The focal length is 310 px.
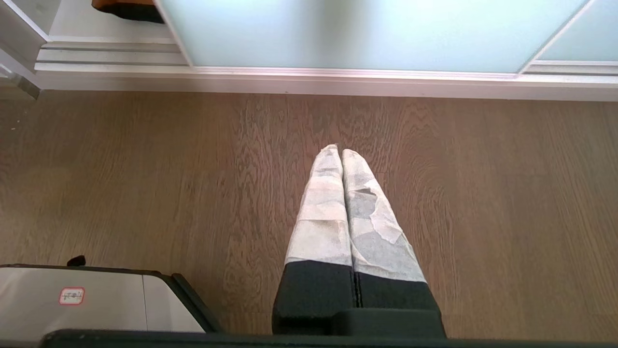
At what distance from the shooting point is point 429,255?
0.716 m

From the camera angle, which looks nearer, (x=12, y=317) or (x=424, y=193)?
(x=12, y=317)

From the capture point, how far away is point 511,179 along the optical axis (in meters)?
0.781

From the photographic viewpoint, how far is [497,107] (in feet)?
2.758

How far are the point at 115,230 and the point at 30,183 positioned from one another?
0.255 meters

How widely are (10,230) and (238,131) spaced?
0.565 m

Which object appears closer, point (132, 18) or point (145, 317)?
point (145, 317)

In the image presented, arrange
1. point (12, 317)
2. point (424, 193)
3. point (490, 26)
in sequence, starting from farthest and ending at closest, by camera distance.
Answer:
point (424, 193), point (490, 26), point (12, 317)

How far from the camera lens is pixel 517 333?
26.58 inches

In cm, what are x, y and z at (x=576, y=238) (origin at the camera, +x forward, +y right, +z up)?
(74.6, 64.0, -15.5)

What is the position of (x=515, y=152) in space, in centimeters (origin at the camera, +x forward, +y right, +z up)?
(80.2, 52.8, 5.7)

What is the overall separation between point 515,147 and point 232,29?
75.2cm

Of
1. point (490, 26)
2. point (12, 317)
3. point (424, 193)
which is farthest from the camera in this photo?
point (424, 193)

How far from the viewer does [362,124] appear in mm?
817

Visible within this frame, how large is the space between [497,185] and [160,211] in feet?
2.705

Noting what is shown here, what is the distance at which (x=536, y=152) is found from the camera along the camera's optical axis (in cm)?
80.5

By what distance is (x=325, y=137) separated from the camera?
804mm

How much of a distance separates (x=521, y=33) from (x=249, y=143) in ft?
2.150

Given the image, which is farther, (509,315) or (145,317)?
(509,315)

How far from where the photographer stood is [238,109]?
826 millimetres

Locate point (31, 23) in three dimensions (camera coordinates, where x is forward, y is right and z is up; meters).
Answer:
(0.753, -0.686, 0.369)

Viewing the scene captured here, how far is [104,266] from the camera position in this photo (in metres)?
0.684

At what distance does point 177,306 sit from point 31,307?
199 mm
